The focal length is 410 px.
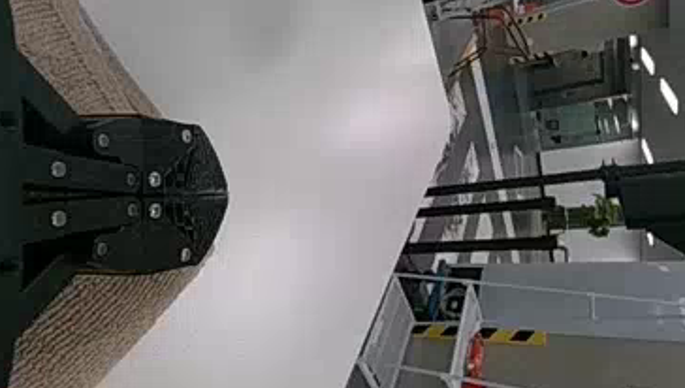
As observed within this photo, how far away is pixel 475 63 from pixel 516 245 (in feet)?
12.33

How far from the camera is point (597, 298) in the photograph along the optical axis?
6.666 feet

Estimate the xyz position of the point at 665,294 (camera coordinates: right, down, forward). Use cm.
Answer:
(167.2, 52.2, 201.4)

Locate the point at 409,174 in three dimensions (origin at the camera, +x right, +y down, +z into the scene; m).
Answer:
(0.086, -0.025, 0.521)

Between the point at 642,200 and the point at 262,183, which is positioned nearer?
the point at 262,183

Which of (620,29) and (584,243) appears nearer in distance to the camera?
(620,29)

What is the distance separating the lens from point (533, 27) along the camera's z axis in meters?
7.33

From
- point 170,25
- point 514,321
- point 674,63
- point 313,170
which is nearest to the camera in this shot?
point 170,25

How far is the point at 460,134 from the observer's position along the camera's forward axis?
409.7cm

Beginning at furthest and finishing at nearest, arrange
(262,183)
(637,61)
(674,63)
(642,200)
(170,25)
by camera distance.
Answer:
1. (637,61)
2. (674,63)
3. (642,200)
4. (262,183)
5. (170,25)

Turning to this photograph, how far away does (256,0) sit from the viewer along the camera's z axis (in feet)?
0.99

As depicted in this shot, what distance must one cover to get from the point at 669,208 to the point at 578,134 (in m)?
8.45

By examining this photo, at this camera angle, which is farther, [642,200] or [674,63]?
[674,63]

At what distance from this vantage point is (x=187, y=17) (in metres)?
0.25

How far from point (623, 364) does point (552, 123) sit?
839.4 cm

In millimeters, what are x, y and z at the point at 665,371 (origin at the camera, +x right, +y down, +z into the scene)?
(1387, 765, 1672)

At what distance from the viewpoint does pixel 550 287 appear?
2.29 meters

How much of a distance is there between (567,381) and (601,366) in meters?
0.17

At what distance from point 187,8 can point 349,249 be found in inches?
9.05

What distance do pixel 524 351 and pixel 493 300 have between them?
33.9cm

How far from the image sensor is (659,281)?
2.08 metres

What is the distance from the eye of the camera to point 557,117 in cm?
890.8

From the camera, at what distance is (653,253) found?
7.93m
